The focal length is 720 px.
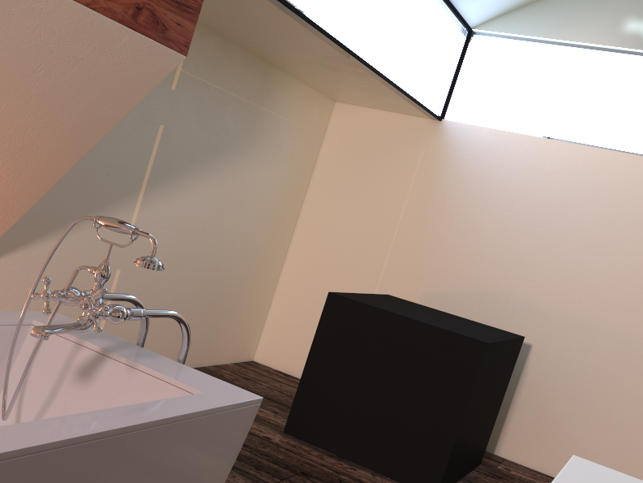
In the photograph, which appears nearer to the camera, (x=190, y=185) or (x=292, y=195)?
(x=190, y=185)

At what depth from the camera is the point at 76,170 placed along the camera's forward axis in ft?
10.8

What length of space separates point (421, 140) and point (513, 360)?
5.26ft

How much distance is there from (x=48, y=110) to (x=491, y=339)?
218 cm

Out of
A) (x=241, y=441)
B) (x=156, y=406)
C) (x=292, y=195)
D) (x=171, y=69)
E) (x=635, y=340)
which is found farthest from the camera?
(x=292, y=195)

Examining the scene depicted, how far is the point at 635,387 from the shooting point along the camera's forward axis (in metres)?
3.97

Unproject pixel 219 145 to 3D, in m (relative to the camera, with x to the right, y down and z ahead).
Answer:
(-0.58, -0.54, 4.11)

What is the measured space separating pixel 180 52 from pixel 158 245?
62.5 inches

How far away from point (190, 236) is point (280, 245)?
3.17 ft

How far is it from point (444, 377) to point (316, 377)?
2.24 feet

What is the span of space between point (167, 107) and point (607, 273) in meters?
2.61

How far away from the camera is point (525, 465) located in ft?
13.9

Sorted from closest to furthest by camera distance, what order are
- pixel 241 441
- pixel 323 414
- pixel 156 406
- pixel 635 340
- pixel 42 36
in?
pixel 156 406
pixel 241 441
pixel 42 36
pixel 323 414
pixel 635 340

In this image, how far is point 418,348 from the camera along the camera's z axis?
3.41 metres

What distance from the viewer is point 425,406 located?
3.38 metres

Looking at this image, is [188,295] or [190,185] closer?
[190,185]

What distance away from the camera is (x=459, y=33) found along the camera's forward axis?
4641 mm

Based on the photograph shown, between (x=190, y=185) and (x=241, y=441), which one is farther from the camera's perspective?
(x=190, y=185)

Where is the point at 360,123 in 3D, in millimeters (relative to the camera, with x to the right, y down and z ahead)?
(268, -804, 4944)

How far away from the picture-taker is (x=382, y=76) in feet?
12.5

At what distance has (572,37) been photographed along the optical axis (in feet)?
14.3

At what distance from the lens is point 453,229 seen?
4543 mm

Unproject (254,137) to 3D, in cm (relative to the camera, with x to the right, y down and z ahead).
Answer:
(-40, -62, 437)
